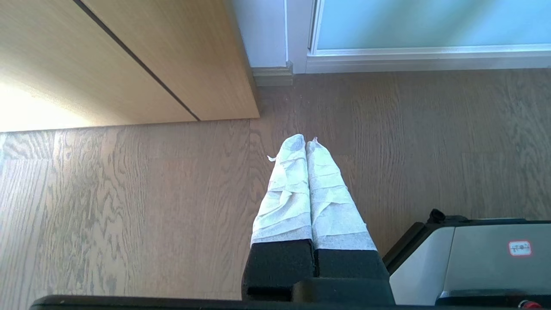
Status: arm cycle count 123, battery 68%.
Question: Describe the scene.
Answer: A gripper with white-wrapped fingers points out over a brown wood-grain floor. A light wooden panel with a dark groove is at the upper left, and a white-framed, pale bluish panel is at the upper right. Part of a grey and black device with a small red and white sticker shows at the lower right.

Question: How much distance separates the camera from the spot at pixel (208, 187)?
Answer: ~729 millimeters

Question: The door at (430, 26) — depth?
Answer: ~613 millimeters

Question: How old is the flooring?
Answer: Can't tell from the photo.

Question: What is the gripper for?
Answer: It is normally used to grasp and hold objects.

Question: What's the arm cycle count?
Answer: 123 cycles.

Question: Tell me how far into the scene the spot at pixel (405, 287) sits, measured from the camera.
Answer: ~452 millimeters

